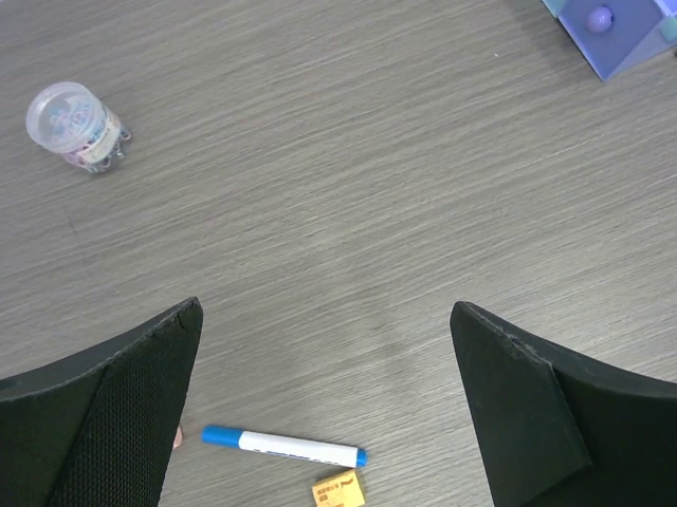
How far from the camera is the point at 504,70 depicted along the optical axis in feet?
1.177

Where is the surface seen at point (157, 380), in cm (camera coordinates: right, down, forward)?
(-4.9, 3.3, 11.0)

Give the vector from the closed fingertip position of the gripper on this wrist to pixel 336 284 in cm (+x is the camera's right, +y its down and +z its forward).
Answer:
(0.1, 0.5, 18.1)

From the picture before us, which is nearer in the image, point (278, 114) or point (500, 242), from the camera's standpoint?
point (500, 242)

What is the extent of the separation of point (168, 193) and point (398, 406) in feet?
0.857

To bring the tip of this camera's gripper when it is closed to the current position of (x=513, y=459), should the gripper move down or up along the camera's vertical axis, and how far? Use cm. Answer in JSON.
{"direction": "down", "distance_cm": 3.1}

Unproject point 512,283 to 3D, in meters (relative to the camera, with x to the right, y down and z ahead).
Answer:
(0.132, 0.021, 0.317)

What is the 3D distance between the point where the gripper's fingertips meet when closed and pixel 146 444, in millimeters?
71

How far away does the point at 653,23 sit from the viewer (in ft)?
0.938

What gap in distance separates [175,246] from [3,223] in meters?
0.169

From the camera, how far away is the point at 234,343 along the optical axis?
32.8cm

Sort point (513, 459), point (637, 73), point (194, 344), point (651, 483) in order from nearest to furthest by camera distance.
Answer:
point (651, 483) → point (513, 459) → point (194, 344) → point (637, 73)

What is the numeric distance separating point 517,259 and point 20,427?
320 mm

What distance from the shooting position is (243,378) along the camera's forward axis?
0.321 metres

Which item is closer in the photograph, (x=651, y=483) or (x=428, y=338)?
(x=651, y=483)

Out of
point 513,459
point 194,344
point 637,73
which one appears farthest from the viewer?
point 637,73

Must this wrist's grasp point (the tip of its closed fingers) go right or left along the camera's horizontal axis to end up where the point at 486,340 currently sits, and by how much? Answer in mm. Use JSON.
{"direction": "right", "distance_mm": 44}

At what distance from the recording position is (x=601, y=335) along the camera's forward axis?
302 mm

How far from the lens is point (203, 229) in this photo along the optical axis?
0.353m

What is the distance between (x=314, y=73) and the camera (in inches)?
14.86

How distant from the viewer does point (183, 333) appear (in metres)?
0.130

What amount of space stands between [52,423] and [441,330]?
27.7 cm

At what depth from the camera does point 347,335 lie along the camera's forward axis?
321 millimetres

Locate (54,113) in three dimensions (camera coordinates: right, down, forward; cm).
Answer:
(-23.1, -11.6, 33.3)

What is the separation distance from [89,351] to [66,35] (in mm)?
460

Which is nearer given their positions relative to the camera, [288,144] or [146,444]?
[146,444]

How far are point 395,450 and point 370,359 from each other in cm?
6.6
